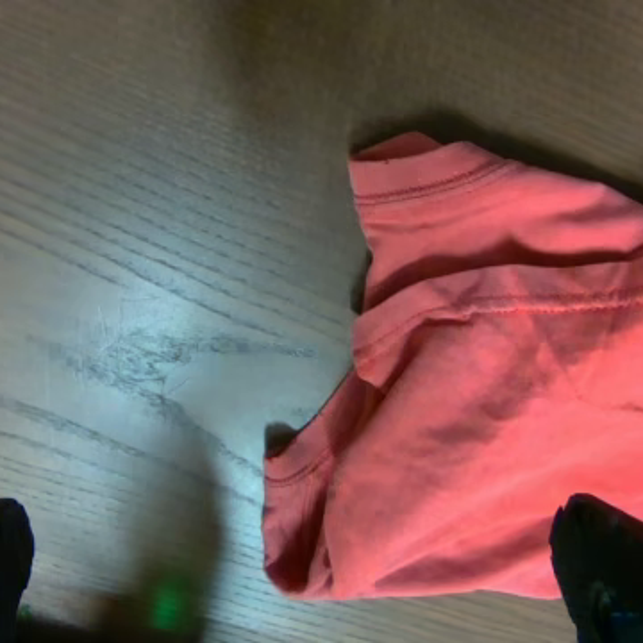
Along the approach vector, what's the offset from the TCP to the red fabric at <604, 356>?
12.4cm

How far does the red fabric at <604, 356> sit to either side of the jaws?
right 12.1cm

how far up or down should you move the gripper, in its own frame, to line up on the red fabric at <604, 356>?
down 3.8cm

